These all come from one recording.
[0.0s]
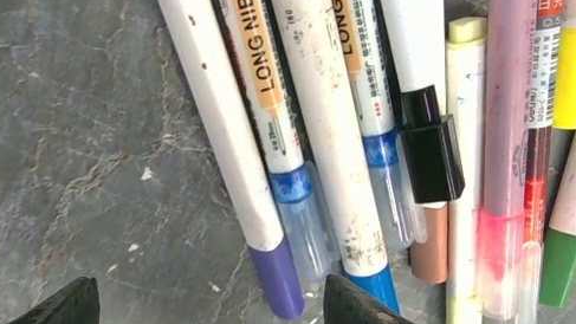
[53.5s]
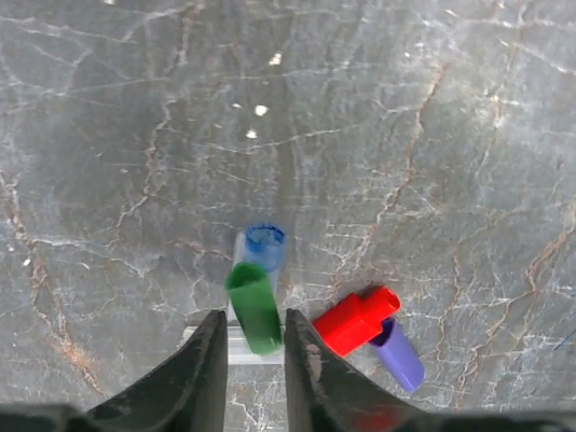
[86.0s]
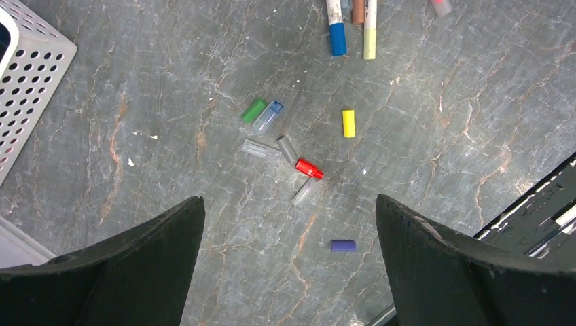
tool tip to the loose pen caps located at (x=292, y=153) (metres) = 0.20
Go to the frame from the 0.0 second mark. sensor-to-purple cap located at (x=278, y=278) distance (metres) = 0.17
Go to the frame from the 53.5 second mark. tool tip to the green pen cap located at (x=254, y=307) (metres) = 0.02
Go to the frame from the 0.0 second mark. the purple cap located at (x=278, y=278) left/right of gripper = right
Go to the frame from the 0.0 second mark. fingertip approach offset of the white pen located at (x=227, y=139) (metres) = 0.03
